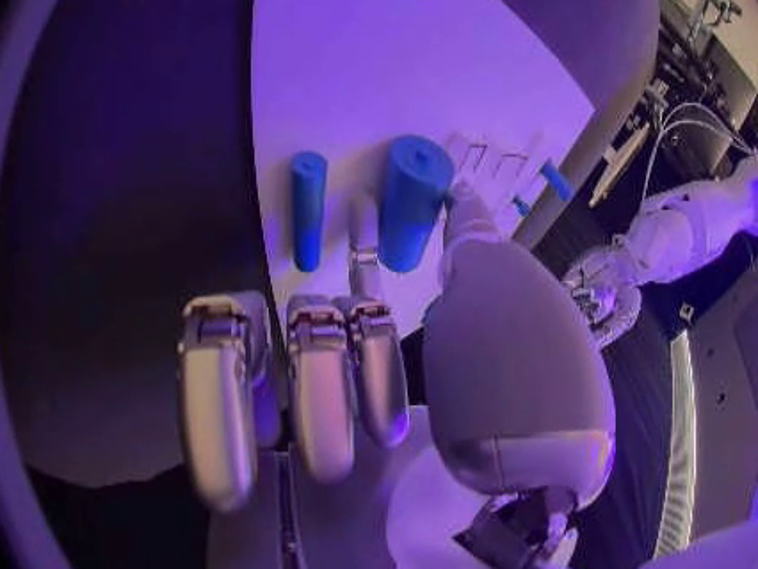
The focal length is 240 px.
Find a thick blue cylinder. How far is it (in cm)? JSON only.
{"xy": [413, 201], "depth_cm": 11.5}
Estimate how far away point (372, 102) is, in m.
0.09
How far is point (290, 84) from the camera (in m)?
0.07
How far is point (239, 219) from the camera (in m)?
0.09
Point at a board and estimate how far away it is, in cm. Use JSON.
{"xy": [399, 43], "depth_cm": 8.1}
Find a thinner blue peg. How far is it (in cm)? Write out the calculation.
Pixel: (308, 210)
Endpoints: (308, 152), (308, 271)
Apparent size = 271 - 152 = 119 px
Real size ≈ 4.6 cm
Distance from the camera = focal length × real size / apparent size = 240 × 4.6 / 119 = 9.3 cm
